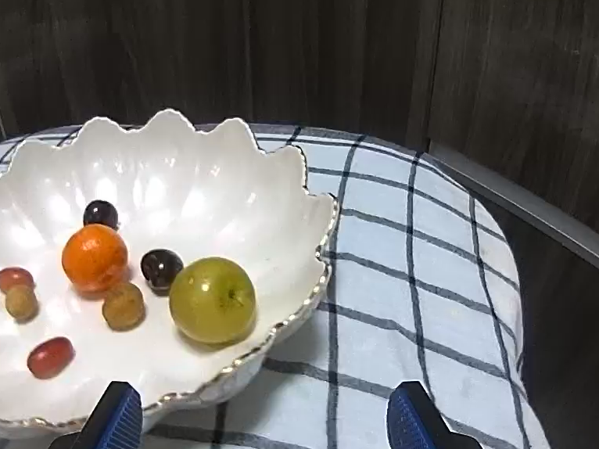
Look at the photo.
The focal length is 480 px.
To bring the white scalloped bowl near 185,191 to the horizontal middle of the image, push it to the right.
toward the green fruit near 211,293, the camera-relative depth direction for the white scalloped bowl near 185,191: closer
